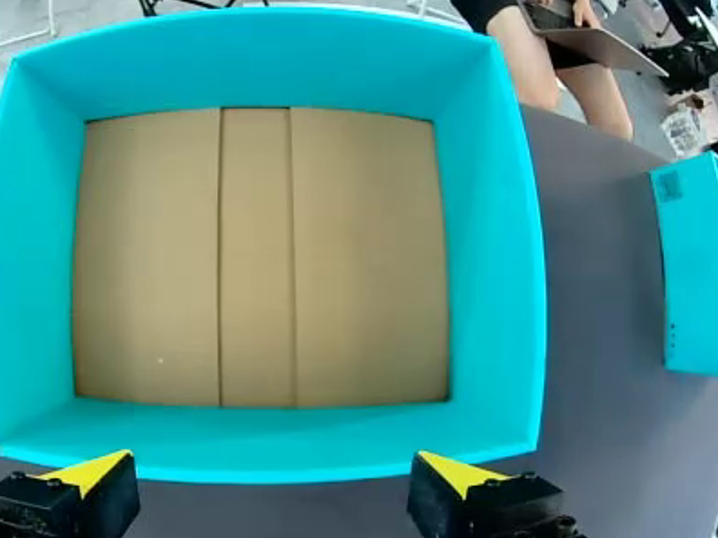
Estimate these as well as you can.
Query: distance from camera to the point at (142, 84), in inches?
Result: It's about 10.5 inches away.
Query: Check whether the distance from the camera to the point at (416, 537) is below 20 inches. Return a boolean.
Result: true
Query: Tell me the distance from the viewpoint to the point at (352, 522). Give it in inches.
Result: The depth is 12.7 inches.
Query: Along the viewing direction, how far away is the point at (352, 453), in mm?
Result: About 215 millimeters from the camera.
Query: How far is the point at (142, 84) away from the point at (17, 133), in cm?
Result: Roughly 11.6 centimeters in a straight line.
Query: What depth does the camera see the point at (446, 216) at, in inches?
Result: Looks like 14.3 inches.
